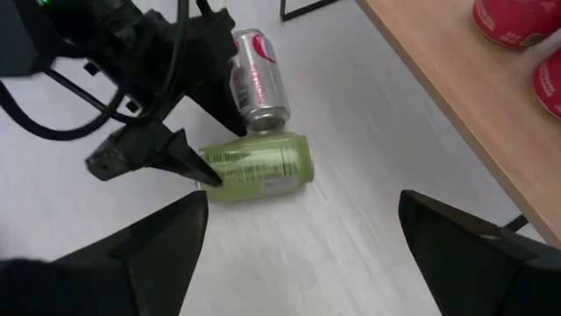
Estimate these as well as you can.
Question: Counting objects from the left edge of the photo, would the red strawberry can at column 542, row 79 be counted before the silver can at column 256, row 82?
Answer: no

Question: Wiping the photo from its left edge toward its right edge, which gets reached sooner, the red strawberry can at column 542, row 79 or the green can at column 261, row 165?
Answer: the green can

